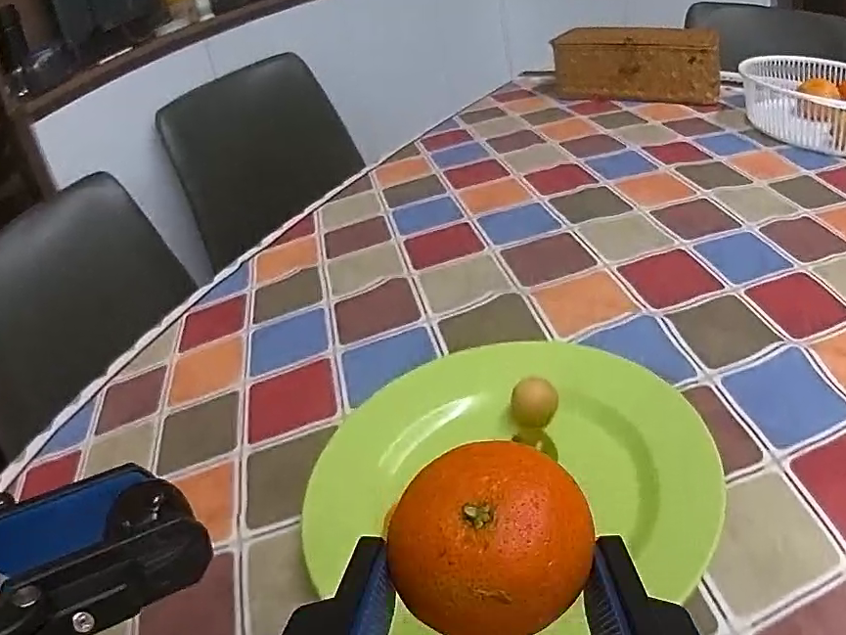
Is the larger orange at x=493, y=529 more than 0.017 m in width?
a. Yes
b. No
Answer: a.
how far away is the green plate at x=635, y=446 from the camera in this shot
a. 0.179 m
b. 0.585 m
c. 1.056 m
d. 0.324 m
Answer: d.
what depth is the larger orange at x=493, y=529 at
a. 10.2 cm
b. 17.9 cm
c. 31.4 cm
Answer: a.
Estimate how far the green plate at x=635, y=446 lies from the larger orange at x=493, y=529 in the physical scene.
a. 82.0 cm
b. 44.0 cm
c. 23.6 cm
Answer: c.
